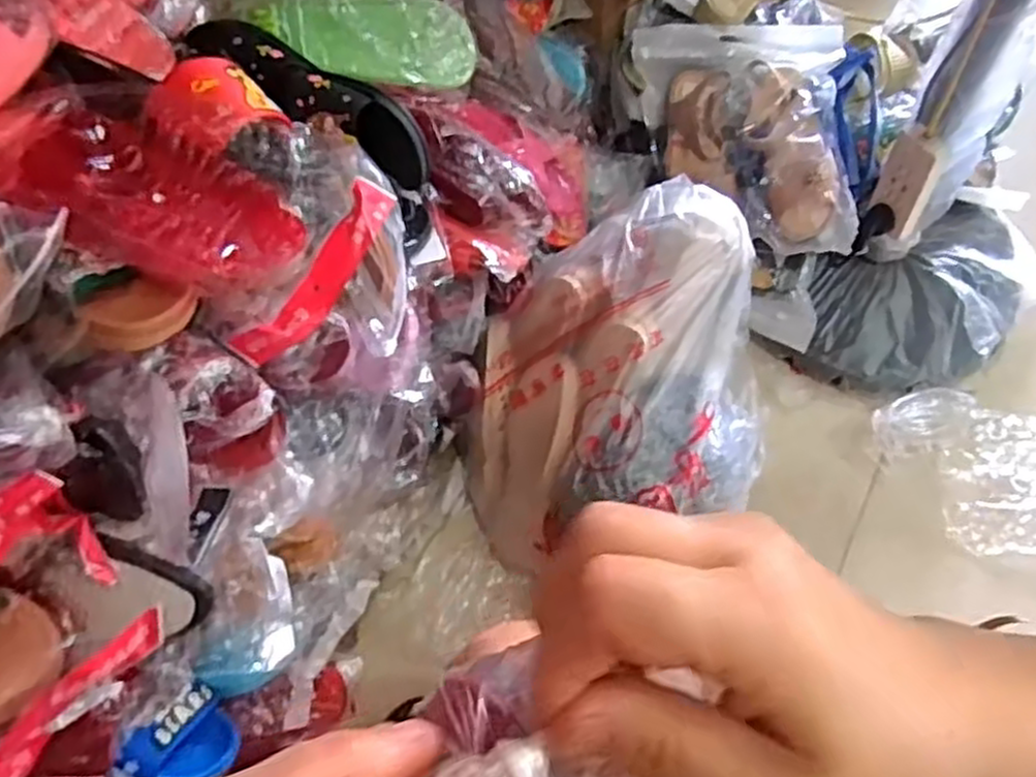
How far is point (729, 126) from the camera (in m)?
0.984
